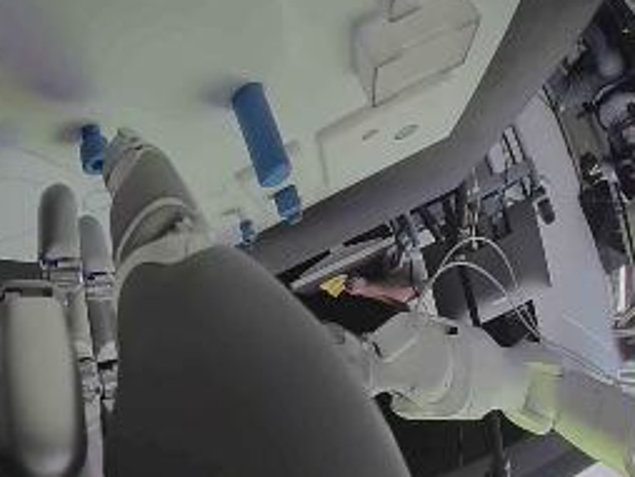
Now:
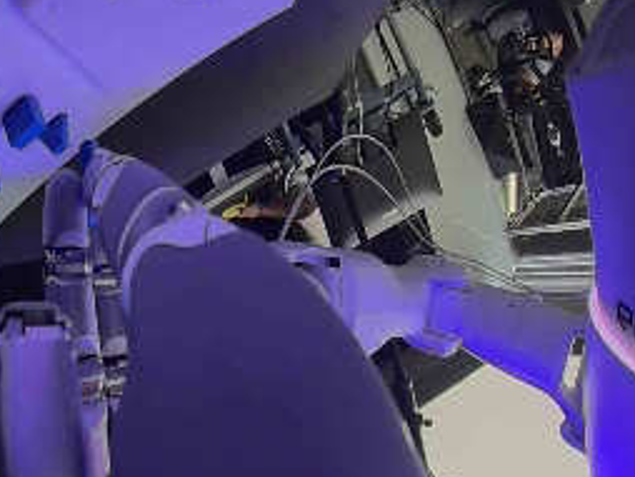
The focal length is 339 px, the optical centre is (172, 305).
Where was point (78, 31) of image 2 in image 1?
[337, 154]
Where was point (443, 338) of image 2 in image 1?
[539, 417]
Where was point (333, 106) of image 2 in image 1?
[456, 194]
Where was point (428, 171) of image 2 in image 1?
[538, 260]
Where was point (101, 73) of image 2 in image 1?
[331, 177]
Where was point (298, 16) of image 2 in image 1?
[448, 141]
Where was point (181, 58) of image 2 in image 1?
[373, 170]
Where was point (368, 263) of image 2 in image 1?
[482, 340]
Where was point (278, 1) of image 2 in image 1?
[440, 134]
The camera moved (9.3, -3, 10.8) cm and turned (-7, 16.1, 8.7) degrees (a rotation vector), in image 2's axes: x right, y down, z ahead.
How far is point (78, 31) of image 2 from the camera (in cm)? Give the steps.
Same point in image 1: (337, 154)
Lens distortion: too large to triangulate
Depth ≈ 14.9 cm
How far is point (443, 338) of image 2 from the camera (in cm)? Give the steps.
Same point in image 1: (539, 417)
Lens distortion: too large to triangulate
Depth ≈ 39.6 cm
